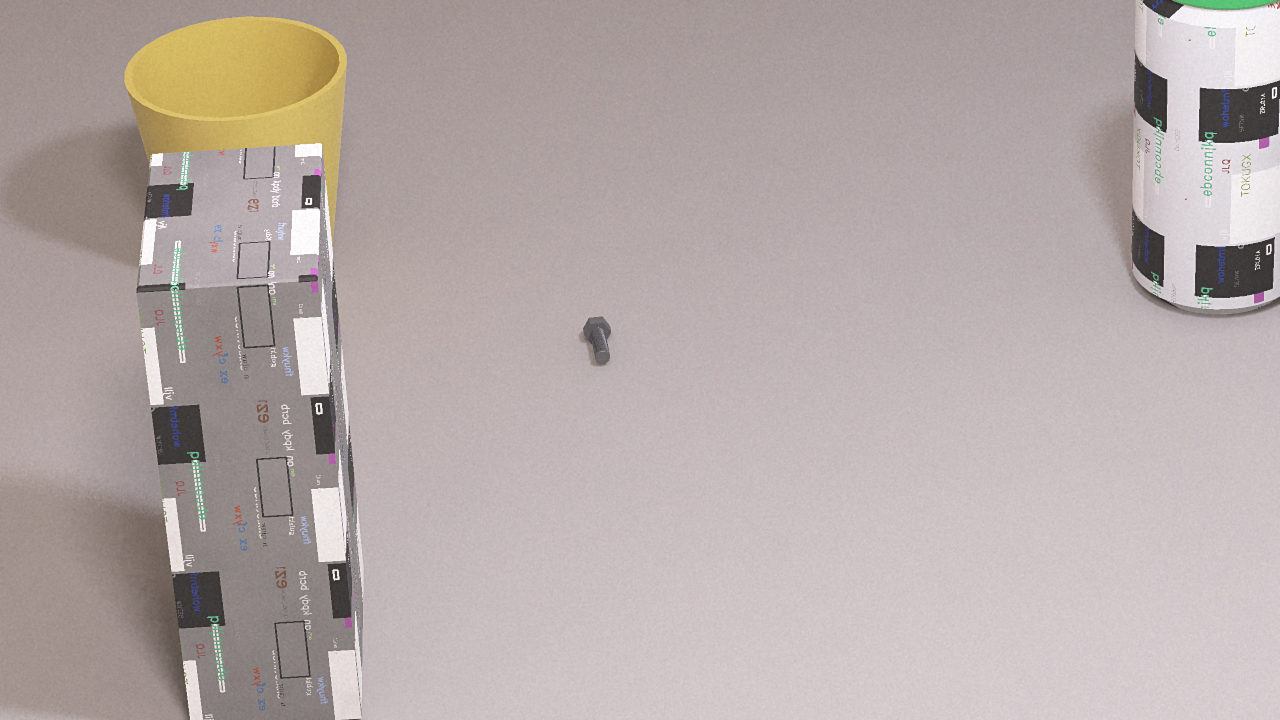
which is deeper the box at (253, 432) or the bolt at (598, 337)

the bolt

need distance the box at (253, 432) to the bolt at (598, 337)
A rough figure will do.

about 1 ft

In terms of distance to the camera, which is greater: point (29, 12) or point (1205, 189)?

point (29, 12)

